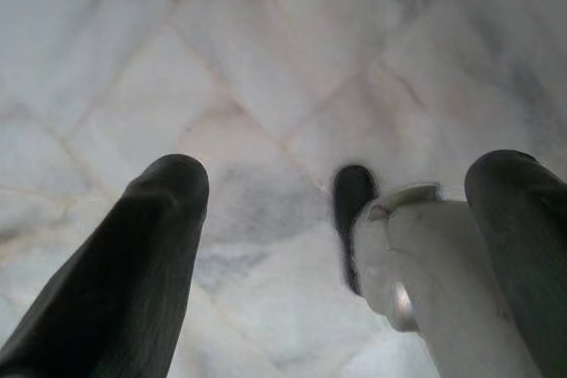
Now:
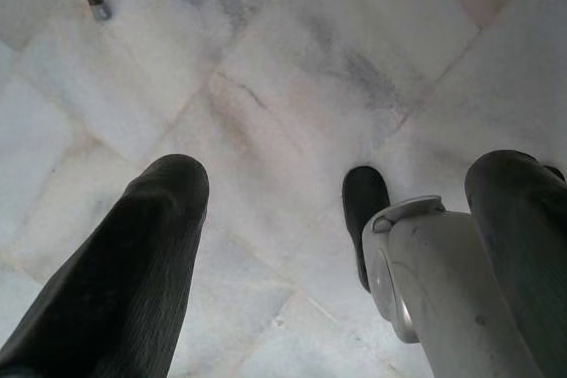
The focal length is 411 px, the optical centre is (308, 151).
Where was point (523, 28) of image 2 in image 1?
out of view
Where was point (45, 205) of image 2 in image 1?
hidden
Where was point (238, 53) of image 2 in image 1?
[403, 45]
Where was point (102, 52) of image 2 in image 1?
[261, 18]
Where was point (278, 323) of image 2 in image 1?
hidden
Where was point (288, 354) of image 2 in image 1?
[397, 357]
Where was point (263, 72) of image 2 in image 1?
[426, 69]
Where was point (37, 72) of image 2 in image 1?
[190, 27]
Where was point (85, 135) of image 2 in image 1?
[229, 100]
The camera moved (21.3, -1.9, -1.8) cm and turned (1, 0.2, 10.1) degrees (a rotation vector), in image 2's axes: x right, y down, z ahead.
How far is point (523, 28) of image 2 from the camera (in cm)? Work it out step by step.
In image 1: out of view, so can't triangulate
Estimated depth ≈ 60.3 cm
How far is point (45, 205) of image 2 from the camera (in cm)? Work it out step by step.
In image 1: hidden, so can't triangulate
Estimated depth ≈ 63.6 cm
